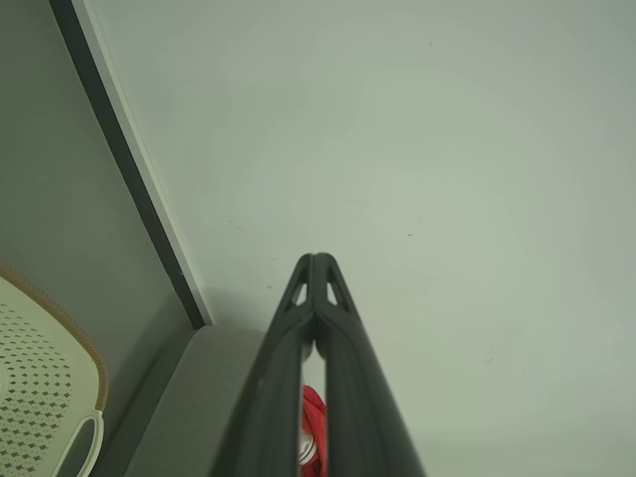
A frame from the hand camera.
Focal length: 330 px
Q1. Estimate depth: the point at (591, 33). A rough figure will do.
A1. 47cm

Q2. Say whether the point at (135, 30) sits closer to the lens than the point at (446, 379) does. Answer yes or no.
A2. Yes

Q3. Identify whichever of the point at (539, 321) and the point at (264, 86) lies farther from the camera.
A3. The point at (539, 321)

